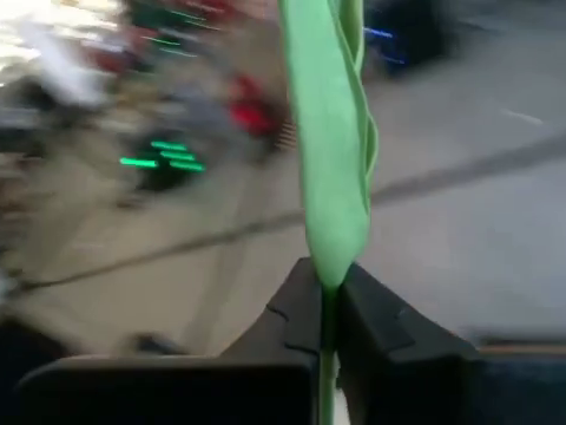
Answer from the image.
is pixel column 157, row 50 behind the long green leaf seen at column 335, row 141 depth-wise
yes
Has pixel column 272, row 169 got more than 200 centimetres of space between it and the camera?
yes
